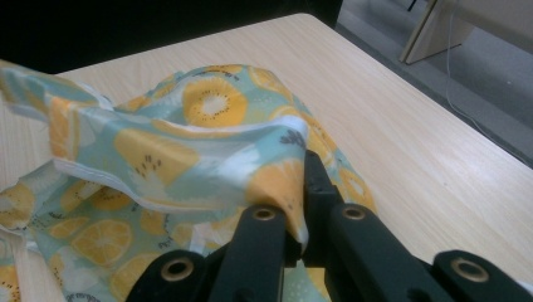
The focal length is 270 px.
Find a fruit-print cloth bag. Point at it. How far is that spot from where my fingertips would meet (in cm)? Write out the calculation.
Where the fingertips would meet: pixel (287, 166), depth ≈ 11.2 cm
Fruit-print cloth bag: pixel (169, 159), depth ≈ 9.6 cm
Forward = object depth - fingertip depth = 9.6 - 11.2 = -1.6 cm
Right of the fingertips ≈ -4.3 cm
Down from the fingertips ≈ -0.4 cm
Straight-line distance = sqrt(forward^2 + right^2 + down^2) = sqrt((-1.6)^2 + (-4.3)^2 + (-0.4)^2) = 4.6 cm
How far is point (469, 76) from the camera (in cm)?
155.0
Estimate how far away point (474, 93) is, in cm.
146.1
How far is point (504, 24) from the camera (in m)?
1.13
